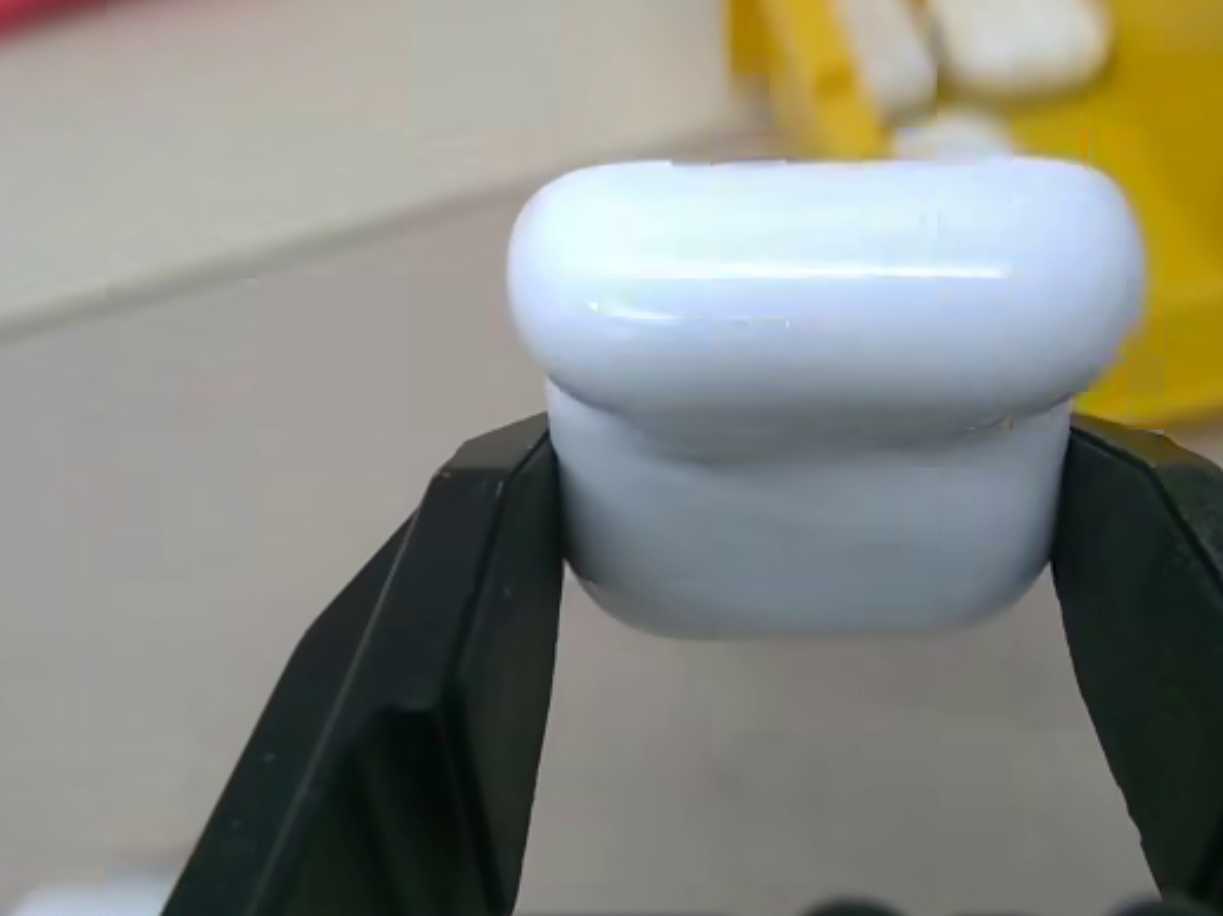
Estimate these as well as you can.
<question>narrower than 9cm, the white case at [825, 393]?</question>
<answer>yes</answer>
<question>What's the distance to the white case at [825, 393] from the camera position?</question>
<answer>7.2cm</answer>
